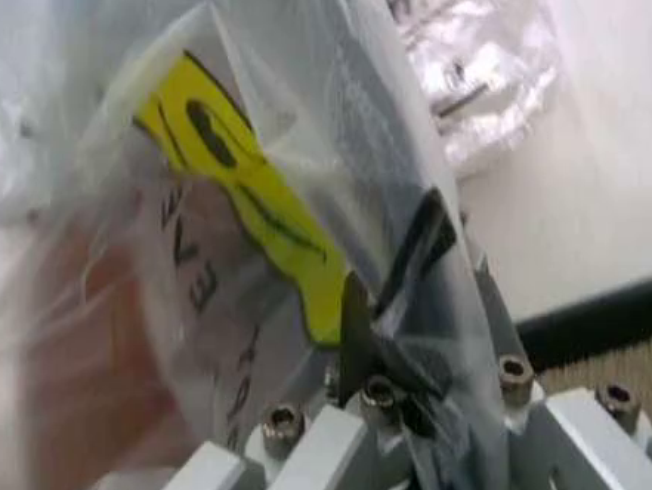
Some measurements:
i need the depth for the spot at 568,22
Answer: Approximately 33.7 centimetres
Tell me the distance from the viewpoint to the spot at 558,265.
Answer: Approximately 41.3 centimetres
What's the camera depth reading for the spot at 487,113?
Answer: Approximately 35.4 centimetres
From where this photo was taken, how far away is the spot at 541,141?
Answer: Approximately 37.4 centimetres
